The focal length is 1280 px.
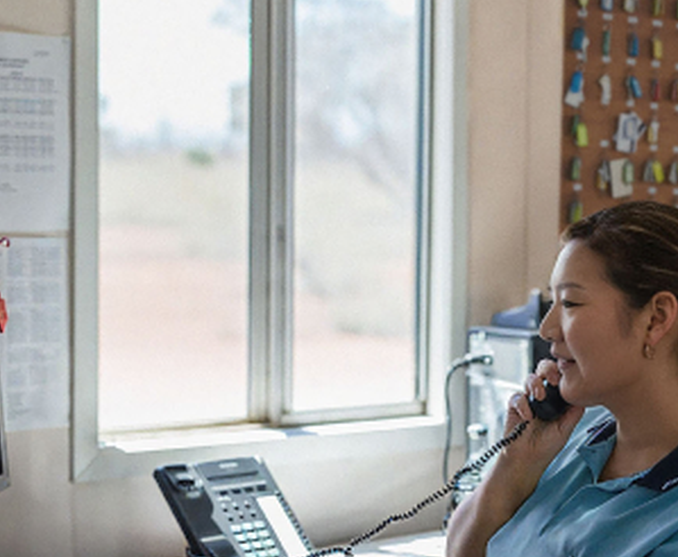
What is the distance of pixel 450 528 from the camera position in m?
2.10

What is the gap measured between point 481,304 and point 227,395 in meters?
0.61

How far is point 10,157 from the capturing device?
2290 millimetres

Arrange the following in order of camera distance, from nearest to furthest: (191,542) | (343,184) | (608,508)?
(608,508) → (191,542) → (343,184)

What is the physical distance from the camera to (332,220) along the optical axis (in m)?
2.76

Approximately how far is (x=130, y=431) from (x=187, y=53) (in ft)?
2.48

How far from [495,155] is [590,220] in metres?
1.07

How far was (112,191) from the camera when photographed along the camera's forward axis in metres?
2.49

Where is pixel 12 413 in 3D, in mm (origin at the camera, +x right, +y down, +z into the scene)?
(-581, 241, 2300)

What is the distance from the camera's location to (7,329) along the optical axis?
90.3 inches

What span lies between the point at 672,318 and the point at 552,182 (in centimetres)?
124

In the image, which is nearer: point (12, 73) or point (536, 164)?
point (12, 73)

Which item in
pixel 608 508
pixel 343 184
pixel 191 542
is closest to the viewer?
pixel 608 508

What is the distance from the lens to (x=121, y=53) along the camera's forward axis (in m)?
2.51

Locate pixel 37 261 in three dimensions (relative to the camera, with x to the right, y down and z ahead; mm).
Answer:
(-539, -29, 2321)

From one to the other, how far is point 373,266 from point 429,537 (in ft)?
1.99

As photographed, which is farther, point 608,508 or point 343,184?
point 343,184

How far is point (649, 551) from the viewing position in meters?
1.60

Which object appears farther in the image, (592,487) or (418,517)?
(418,517)

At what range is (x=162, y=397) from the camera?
101 inches

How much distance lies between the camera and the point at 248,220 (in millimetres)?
2657

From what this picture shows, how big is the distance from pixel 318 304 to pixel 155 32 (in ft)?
2.15

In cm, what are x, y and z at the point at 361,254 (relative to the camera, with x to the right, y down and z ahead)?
(5, -5, 281)
